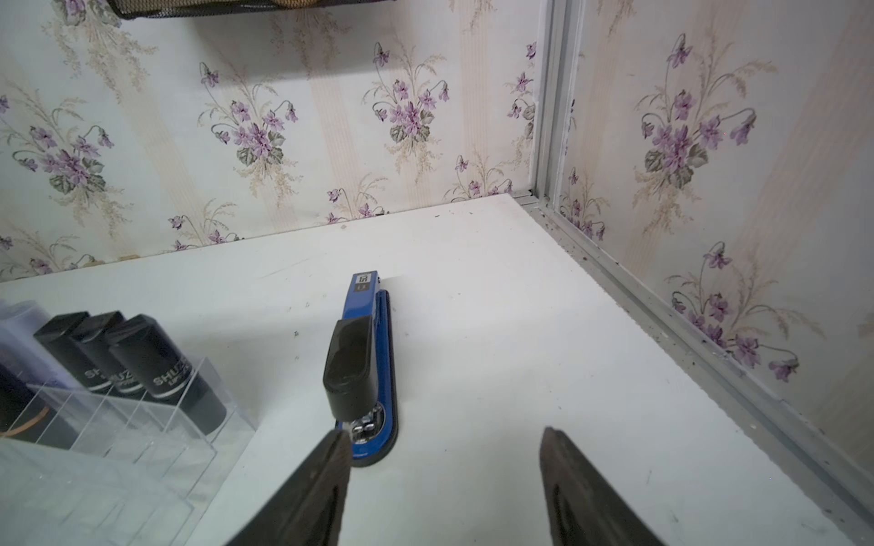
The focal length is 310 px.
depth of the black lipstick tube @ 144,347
153 mm, roughly.

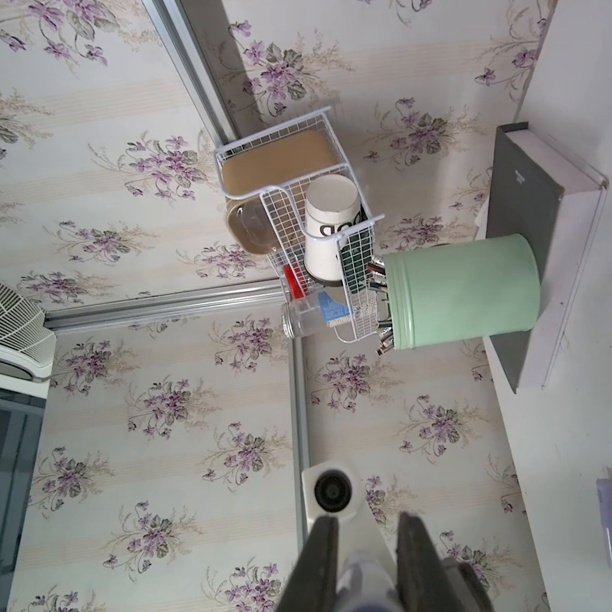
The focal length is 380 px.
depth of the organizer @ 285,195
453 mm, roughly.

